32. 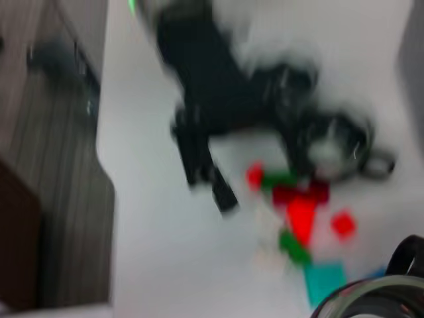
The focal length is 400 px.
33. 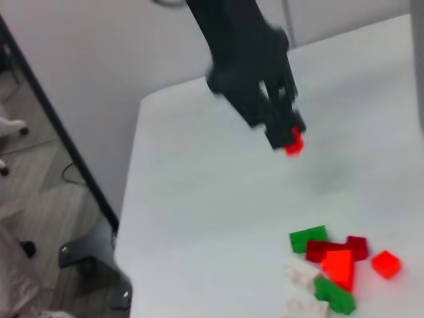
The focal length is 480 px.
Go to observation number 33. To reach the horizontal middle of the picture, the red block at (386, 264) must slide left.
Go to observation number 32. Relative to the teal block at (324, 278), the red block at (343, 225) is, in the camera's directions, 2.1 cm right, 4.0 cm up and 1.7 cm forward.
